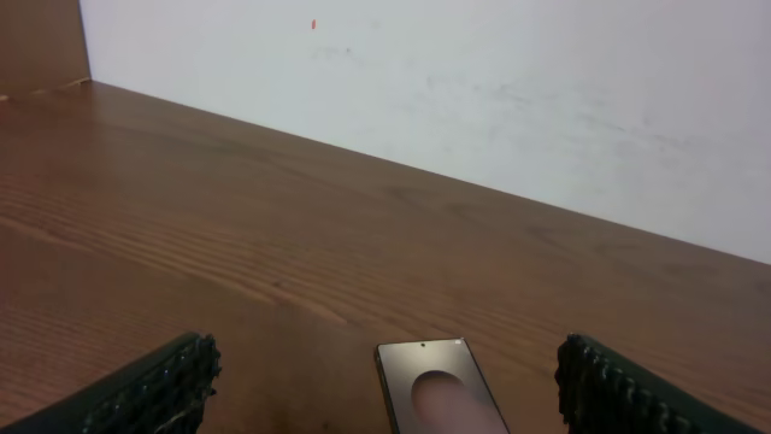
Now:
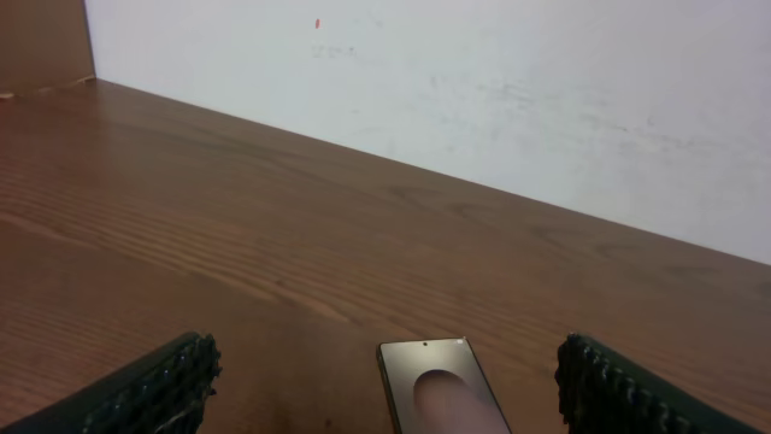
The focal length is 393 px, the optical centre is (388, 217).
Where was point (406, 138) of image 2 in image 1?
[403, 138]
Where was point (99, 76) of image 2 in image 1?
[94, 78]
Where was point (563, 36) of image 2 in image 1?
[559, 37]
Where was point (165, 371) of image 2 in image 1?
on the gripper
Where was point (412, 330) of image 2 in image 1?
[410, 331]
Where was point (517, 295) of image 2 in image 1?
[515, 296]
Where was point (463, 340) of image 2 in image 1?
[461, 341]
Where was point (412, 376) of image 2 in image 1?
[410, 377]
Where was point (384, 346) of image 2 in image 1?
[382, 347]
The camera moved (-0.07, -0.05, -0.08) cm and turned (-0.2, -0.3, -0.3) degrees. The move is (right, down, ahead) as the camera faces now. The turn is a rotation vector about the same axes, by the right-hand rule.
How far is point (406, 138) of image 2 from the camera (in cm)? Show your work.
Same point in image 1: (403, 138)
Lens distortion: small
Without the rotation = (403, 138) rotated by (0.2, 0.3, 0.3) degrees = (405, 137)
Shift in x = 405 - 406 = -1 px, too small to triangulate
Depth ≈ 60.2 cm
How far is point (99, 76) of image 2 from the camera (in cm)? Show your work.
Same point in image 1: (94, 78)
Lens distortion: small
Without the rotation = (94, 78) rotated by (0.2, 0.3, 0.3) degrees = (98, 75)
Shift in x = 98 - 99 = -1 px, too small to triangulate
Depth ≈ 62.3 cm
